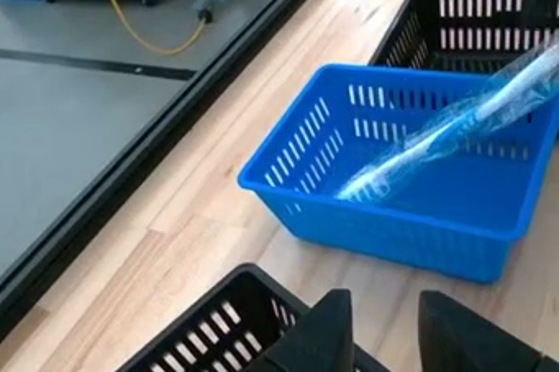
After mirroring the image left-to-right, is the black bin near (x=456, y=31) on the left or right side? Left
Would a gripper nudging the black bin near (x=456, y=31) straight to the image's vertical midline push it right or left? Left
